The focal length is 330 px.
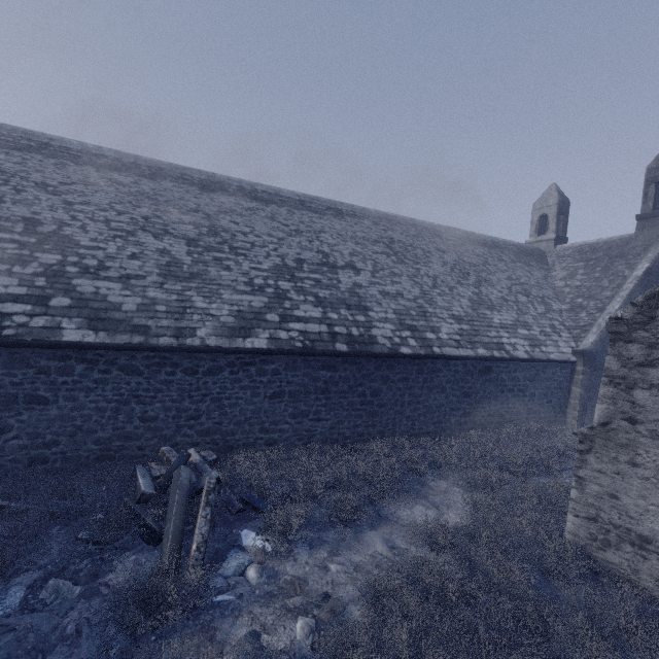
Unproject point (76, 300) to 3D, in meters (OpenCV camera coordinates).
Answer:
(-5.37, -0.62, 7.00)

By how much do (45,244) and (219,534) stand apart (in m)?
7.71

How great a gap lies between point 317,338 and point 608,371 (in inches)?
230

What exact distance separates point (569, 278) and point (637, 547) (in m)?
15.3

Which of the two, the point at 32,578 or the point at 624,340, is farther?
the point at 624,340

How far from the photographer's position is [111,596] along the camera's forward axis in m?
4.11

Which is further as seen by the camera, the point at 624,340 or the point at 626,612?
the point at 624,340

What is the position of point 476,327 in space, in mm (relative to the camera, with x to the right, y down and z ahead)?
(5170, -54, 11609)

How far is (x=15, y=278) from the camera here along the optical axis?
271 inches

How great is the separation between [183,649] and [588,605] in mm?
4913

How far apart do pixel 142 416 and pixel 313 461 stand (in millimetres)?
3849

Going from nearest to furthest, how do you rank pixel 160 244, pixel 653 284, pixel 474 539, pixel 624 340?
pixel 624 340, pixel 474 539, pixel 160 244, pixel 653 284

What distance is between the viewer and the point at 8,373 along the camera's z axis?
20.1 feet

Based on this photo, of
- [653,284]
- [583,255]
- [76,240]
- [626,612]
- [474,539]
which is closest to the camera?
[626,612]

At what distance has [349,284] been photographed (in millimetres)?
10859

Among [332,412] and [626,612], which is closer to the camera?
[626,612]

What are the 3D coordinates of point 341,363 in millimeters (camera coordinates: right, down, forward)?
(316, 922, 8805)

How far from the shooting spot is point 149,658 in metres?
3.44

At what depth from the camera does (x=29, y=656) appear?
337 cm

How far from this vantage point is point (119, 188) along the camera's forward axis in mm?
10680

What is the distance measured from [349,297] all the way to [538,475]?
22.9 ft

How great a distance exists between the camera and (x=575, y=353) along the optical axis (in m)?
12.4

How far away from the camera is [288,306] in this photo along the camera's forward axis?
9102 mm
